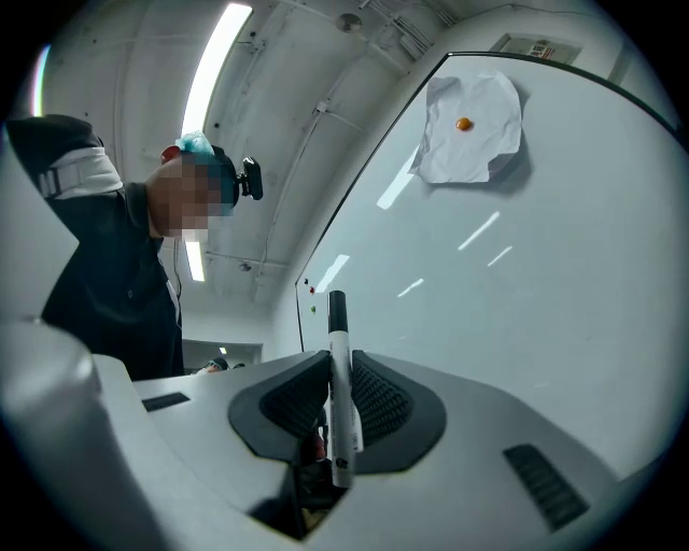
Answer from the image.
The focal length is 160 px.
Operator: How far into the scene is the surface at (296, 237), counting from the camera in metres?
Robot: 2.4
Operator: Guess how far the surface at (295, 239) is from the lens. Give it in metres.
Robot: 2.5
Operator: depth of the surface at (219, 330)
Give it in metres.
Robot: 3.0
Operator: For this image, determine the depth of the surface at (337, 138). Give it in metres.
Robot: 1.4
